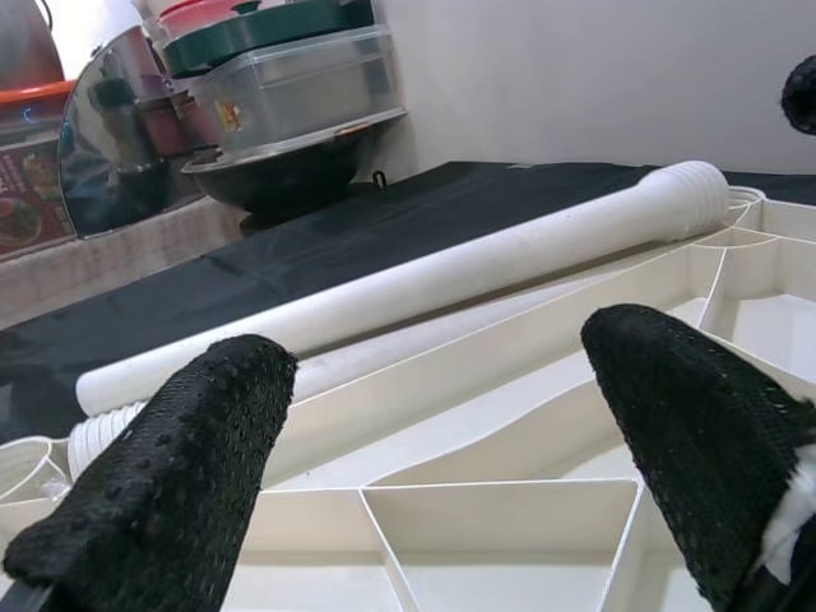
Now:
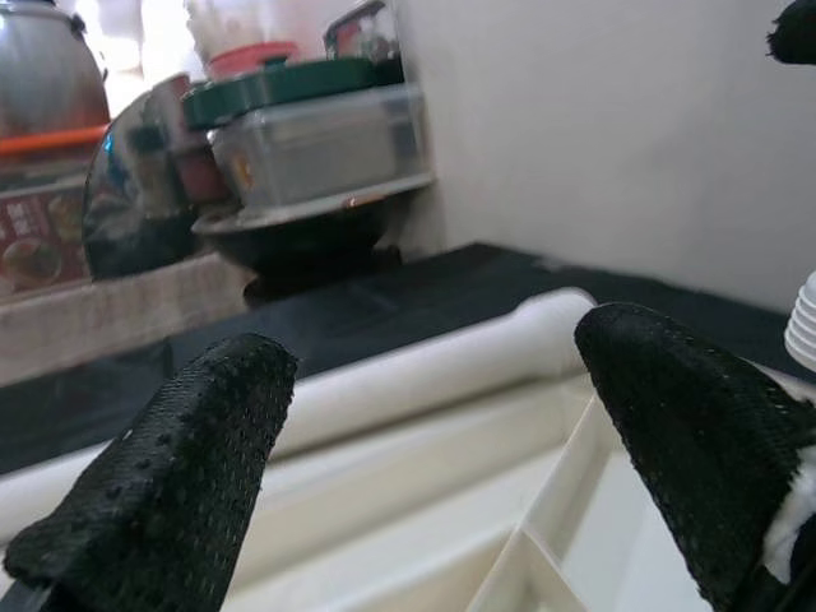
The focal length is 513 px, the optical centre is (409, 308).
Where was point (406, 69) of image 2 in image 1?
[375, 11]
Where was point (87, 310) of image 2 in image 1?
[75, 265]
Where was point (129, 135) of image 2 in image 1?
[92, 91]
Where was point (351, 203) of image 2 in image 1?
[342, 132]
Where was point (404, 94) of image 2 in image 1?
[375, 35]
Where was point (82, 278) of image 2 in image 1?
[63, 236]
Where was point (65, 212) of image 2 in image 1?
[40, 169]
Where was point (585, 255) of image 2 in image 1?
[551, 157]
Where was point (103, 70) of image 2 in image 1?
[51, 25]
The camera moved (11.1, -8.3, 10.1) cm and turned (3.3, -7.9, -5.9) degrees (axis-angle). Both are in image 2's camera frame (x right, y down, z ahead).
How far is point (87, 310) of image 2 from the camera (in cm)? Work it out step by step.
In image 1: (75, 265)
Lens distortion: small
Corrected for the turn = (75, 265) rotated by (-3.3, 7.9, 5.9) degrees = (173, 269)
Shift in x = 173 - 87 = 86 px
Pixels from centre = 173 - 409 = -236 px
Depth = (focal length · move right - pixels from centre · move ahead) / shift = (513 · 11.1 - (-236) · 10.1) / 86 = (5694.3 - (-2383.6)) / 86 = 8077.9 / 86 = 93.9 cm
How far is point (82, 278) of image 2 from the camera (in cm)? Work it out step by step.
In image 1: (63, 236)
Lens distortion: small
Corrected for the turn = (63, 236) rotated by (-3.3, 7.9, 5.9) degrees = (167, 241)
Shift in x = 167 - 82 = 85 px
Pixels from centre = 167 - 409 = -242 px
Depth = (focal length · move right - pixels from centre · move ahead) / shift = (513 · 11.1 - (-242) · 10.1) / 85 = (5694.3 - (-2444.2)) / 85 = 8138.5 / 85 = 95.7 cm
